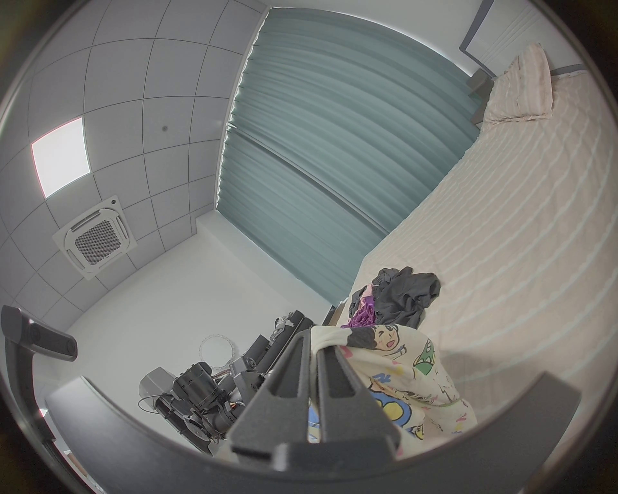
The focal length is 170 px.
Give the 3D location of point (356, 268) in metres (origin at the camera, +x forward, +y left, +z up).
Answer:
(2.157, -0.637, -0.282)

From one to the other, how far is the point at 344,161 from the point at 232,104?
5.640 ft

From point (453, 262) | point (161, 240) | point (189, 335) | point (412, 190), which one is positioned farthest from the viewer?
point (161, 240)

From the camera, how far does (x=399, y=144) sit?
3.986 feet

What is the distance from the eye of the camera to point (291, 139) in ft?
5.390

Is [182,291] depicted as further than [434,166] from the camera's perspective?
Yes

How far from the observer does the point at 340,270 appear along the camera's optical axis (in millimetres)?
2314

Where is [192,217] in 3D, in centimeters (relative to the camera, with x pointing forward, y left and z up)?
(255.2, 205.0, 52.6)

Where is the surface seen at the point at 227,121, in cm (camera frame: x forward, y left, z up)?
(182.9, 112.8, 175.0)

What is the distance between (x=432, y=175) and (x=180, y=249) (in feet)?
12.299

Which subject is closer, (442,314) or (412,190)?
(442,314)

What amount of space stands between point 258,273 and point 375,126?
8.003 feet

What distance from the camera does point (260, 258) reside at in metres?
2.731

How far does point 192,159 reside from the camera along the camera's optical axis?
1832 millimetres

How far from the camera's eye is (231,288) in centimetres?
258.0

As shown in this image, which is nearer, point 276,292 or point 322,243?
point 322,243

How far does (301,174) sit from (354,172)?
0.612m

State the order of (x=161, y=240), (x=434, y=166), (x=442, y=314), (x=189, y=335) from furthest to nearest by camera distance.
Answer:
(x=161, y=240)
(x=189, y=335)
(x=434, y=166)
(x=442, y=314)

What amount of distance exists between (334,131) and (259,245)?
6.994 feet

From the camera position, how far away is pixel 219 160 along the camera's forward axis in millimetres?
2256

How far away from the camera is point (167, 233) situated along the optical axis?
221.5 cm

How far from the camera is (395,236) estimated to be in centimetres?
123.4

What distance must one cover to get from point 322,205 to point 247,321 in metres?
2.029
